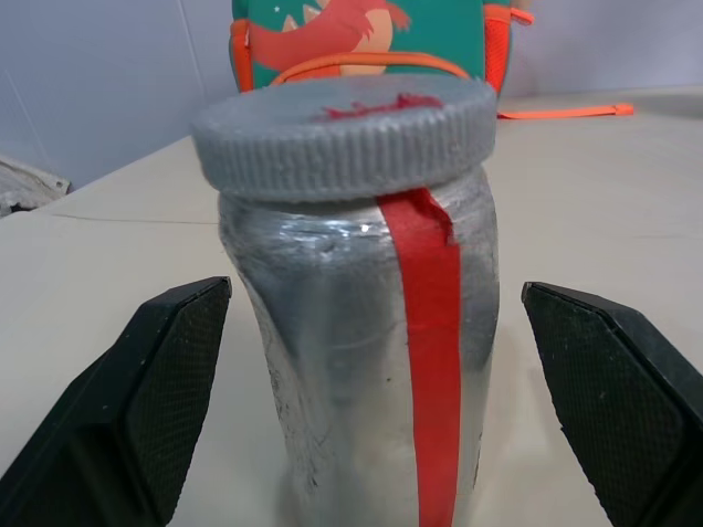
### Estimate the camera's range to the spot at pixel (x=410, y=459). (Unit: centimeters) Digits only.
7.6

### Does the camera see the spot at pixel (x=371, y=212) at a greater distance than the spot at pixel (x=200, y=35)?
no

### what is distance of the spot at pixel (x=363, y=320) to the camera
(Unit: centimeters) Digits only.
6.4

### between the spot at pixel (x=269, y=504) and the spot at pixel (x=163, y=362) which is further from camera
spot at pixel (x=269, y=504)

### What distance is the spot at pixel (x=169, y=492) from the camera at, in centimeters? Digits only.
6.8

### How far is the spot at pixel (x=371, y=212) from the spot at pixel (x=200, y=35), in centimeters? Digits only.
73.2

